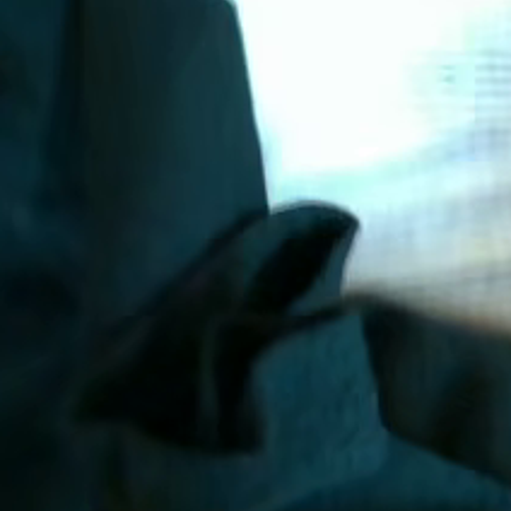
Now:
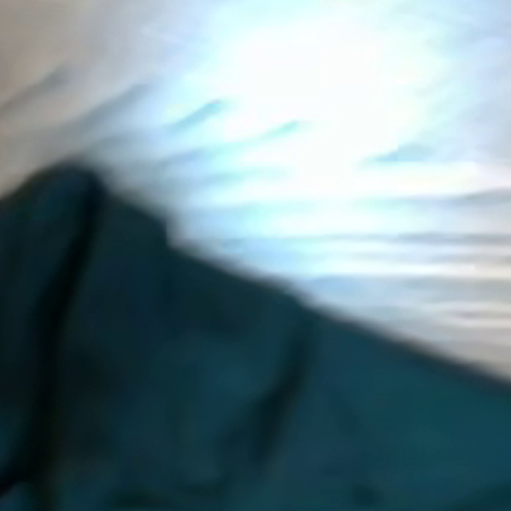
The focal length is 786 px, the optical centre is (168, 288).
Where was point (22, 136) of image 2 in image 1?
out of view
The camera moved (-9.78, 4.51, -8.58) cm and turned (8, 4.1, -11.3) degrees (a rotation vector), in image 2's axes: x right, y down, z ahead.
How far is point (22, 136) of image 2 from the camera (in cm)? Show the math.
Match in image 1: out of view, so can't triangulate
Depth by eye ~ 30.2 cm
